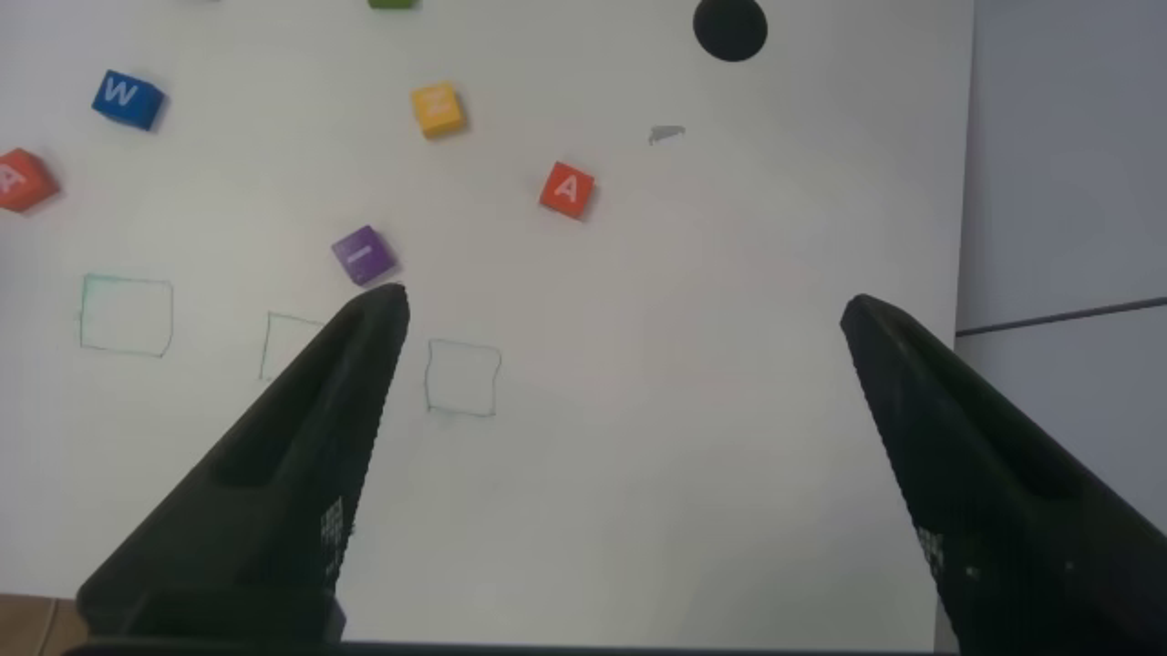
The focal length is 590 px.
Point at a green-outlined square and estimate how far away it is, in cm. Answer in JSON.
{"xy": [128, 303], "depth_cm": 39.6}
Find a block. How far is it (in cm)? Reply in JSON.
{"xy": [128, 101], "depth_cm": 39.3}
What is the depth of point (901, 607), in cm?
42.5
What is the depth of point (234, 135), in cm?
41.3
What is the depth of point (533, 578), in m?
0.404
